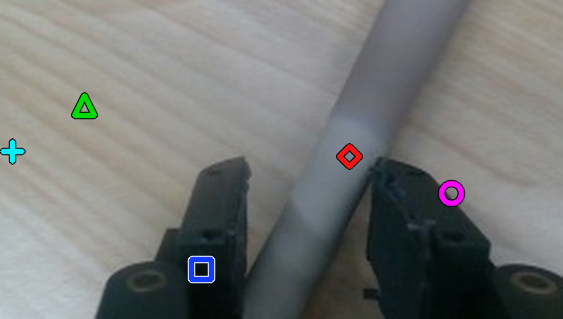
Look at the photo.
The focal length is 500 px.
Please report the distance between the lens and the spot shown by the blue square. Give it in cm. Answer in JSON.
{"answer_cm": 7.3}
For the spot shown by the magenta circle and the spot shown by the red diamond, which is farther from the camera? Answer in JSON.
{"answer": "spot shown by the magenta circle"}
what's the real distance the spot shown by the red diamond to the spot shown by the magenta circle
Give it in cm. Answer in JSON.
{"answer_cm": 3.9}
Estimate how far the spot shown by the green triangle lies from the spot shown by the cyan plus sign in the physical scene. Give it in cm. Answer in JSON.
{"answer_cm": 2.2}
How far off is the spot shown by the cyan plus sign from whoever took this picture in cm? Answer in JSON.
{"answer_cm": 13.0}
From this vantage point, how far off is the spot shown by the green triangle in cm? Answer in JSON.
{"answer_cm": 13.3}
